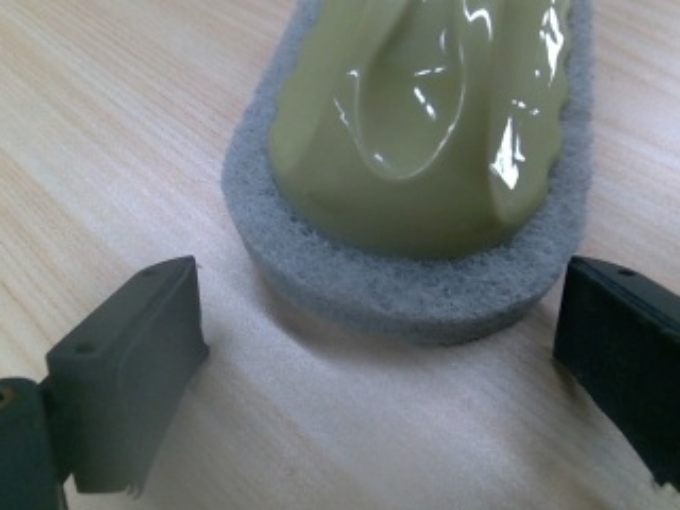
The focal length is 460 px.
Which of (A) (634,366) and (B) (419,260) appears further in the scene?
(B) (419,260)

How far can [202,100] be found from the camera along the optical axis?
5.55 inches

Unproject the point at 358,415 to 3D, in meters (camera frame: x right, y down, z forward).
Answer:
(0.004, 0.034, 0.098)

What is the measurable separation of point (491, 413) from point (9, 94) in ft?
0.54

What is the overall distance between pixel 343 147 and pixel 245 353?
0.168 ft

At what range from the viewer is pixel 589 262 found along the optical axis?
85mm

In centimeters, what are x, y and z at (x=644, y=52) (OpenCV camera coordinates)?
(10.0, -6.7, 15.1)

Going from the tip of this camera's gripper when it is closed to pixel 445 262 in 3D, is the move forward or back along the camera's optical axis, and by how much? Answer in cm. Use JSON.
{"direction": "back", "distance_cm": 2.0}

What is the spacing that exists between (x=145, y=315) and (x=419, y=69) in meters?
0.06

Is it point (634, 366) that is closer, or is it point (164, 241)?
point (634, 366)

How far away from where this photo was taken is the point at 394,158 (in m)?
0.08

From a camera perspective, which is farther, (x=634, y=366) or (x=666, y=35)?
(x=666, y=35)

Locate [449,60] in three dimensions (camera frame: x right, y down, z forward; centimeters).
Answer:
(1.9, -3.4, 8.1)

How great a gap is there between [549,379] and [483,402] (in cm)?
1.6

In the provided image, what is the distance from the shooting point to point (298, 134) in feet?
0.29

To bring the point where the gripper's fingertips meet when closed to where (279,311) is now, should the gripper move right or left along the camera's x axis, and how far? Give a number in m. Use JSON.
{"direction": "left", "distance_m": 0.022}

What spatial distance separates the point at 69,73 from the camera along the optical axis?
0.481ft

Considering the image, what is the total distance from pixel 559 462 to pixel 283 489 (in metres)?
0.06

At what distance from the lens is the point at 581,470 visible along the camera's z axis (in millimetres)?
93

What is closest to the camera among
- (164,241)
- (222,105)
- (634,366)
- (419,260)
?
(634,366)

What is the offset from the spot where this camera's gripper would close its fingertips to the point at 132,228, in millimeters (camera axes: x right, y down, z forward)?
(-62, -15, 7)

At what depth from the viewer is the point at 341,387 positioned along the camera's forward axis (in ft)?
0.33

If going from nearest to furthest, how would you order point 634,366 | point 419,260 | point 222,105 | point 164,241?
point 634,366 → point 419,260 → point 164,241 → point 222,105

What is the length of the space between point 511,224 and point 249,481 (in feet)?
0.24

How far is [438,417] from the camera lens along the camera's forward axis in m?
0.10

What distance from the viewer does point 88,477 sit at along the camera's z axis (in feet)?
0.21

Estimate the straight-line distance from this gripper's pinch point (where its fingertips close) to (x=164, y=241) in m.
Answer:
0.06
